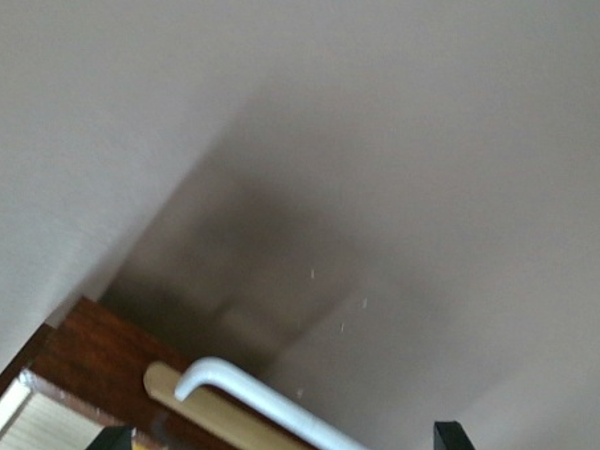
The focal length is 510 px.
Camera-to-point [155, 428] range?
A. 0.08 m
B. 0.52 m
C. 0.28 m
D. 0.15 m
C
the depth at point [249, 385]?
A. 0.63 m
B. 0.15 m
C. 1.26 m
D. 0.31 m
D
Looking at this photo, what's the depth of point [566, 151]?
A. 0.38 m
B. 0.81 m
A
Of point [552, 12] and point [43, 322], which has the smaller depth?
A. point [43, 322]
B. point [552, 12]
B
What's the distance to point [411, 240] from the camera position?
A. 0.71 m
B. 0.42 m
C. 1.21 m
B
